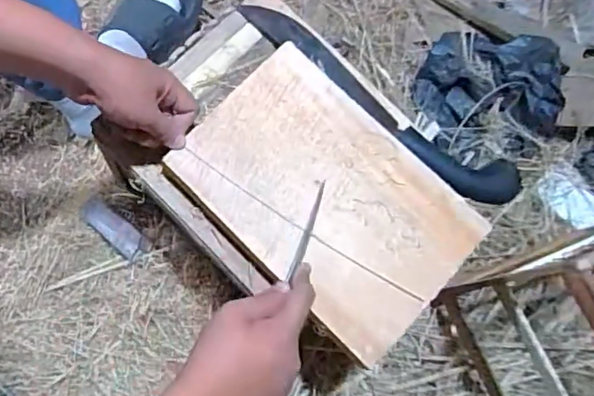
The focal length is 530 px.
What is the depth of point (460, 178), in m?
0.573
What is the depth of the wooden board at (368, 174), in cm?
53.9
